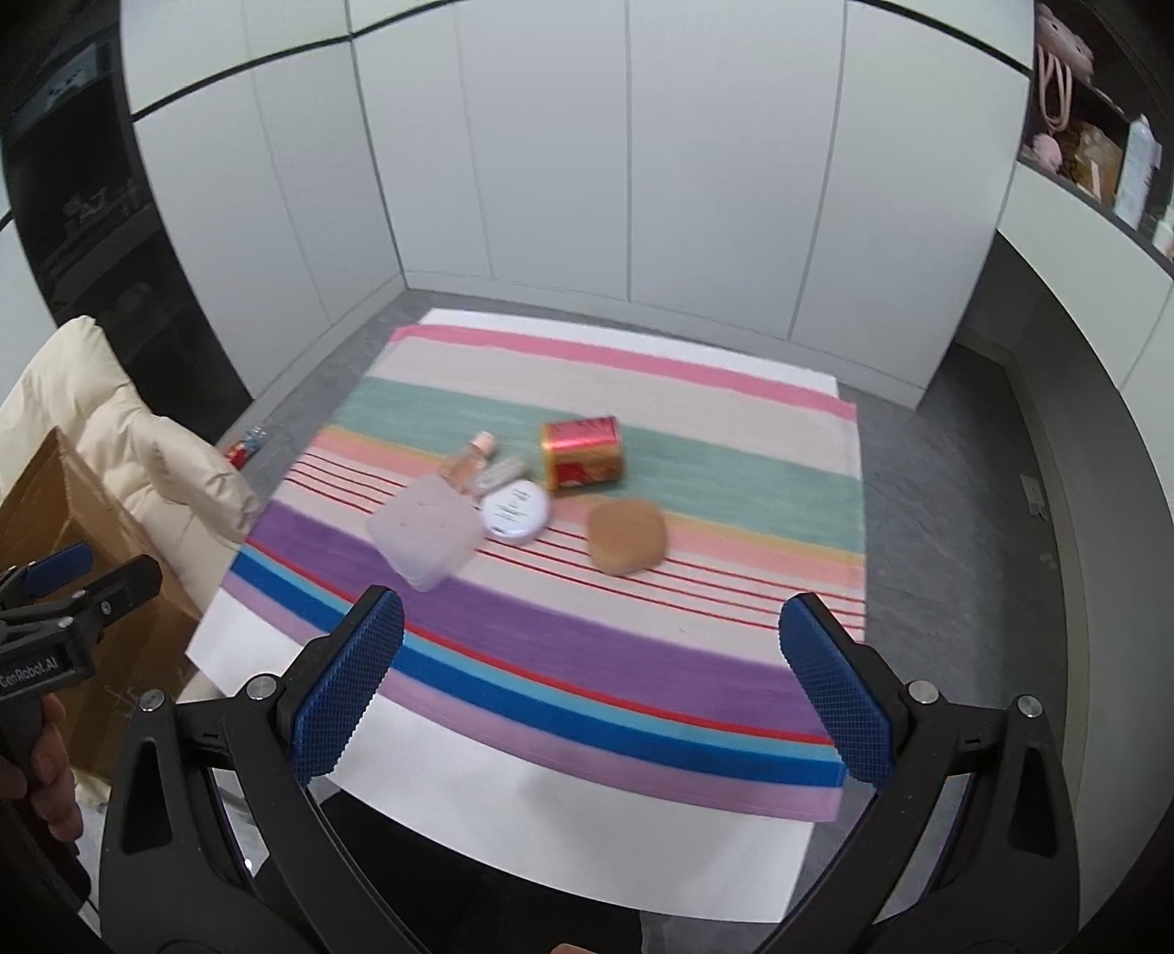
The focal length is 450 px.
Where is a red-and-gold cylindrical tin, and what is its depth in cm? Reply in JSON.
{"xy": [582, 453], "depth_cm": 35.4}
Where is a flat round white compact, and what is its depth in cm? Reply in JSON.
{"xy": [515, 511], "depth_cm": 35.8}
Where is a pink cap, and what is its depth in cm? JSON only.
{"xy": [484, 442], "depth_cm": 39.9}
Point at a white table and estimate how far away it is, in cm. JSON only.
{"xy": [557, 843], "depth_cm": 21.3}
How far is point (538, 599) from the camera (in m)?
0.33
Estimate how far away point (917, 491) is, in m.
0.90
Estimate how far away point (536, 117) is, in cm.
90.6
